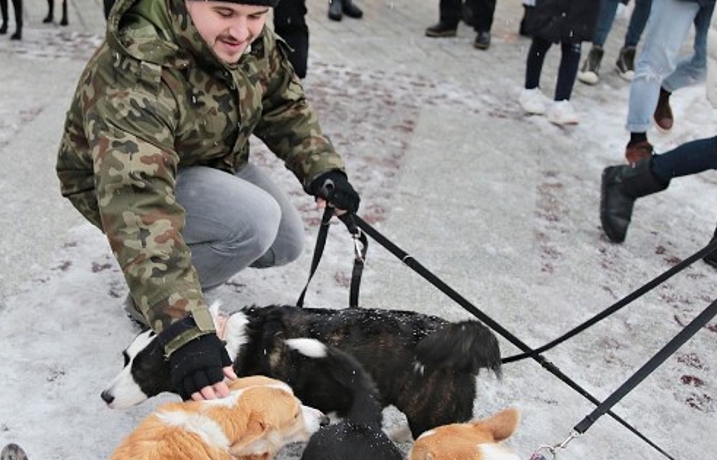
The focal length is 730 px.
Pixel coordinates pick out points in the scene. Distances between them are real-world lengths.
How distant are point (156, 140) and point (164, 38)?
372 millimetres

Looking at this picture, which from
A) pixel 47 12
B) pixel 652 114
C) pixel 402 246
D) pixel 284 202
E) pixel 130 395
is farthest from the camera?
pixel 47 12

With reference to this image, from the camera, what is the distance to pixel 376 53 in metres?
7.20

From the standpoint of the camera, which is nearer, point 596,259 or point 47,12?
point 596,259

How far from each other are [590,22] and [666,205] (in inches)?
64.3

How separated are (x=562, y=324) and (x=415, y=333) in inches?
50.8

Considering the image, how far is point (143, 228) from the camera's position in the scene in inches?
87.1

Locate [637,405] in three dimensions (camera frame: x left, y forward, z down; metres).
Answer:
(-1.13, 3.15, 0.73)

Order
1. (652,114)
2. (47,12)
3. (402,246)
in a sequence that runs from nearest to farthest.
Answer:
1. (402,246)
2. (652,114)
3. (47,12)

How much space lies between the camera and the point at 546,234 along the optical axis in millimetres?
4460

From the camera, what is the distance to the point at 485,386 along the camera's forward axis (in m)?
3.09

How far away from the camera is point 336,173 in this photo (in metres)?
3.00

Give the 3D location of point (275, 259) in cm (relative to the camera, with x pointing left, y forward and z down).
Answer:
(39, 336, 14)

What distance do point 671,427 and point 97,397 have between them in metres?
2.27

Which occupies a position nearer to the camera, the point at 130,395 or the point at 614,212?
the point at 130,395

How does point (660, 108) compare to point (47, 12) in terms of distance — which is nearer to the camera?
point (660, 108)

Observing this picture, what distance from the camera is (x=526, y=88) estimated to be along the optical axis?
633cm

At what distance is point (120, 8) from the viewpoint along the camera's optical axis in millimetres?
2532

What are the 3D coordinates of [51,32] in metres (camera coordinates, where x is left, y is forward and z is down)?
(2.90, 6.72, -1.87)

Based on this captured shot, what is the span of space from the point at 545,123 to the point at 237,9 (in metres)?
4.14

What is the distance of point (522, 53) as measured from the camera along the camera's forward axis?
780 cm

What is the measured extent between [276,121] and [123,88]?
815 mm

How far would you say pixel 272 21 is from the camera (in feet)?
21.7
